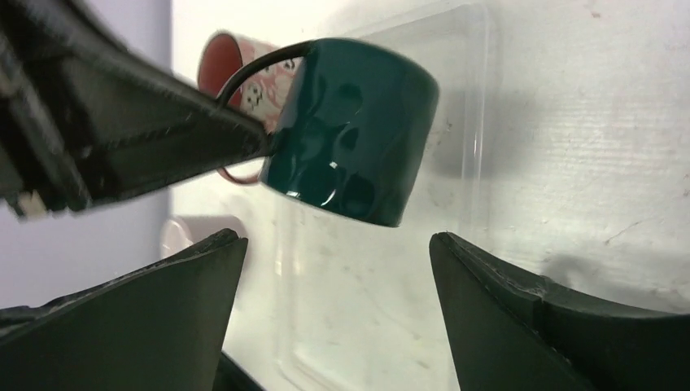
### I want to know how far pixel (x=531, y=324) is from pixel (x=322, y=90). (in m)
0.134

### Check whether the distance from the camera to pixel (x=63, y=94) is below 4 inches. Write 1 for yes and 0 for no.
0

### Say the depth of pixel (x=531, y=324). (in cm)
7.2

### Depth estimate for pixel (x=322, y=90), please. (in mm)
170

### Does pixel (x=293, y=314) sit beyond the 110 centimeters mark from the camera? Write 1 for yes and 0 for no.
0

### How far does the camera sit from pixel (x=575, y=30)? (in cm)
21.5

